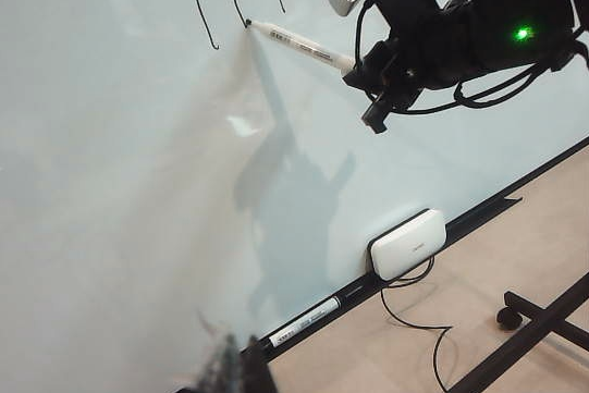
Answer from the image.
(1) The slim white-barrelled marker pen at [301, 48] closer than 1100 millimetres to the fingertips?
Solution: yes
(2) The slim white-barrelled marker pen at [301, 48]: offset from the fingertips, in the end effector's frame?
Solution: right 20 millimetres; down 73 millimetres; forward 443 millimetres
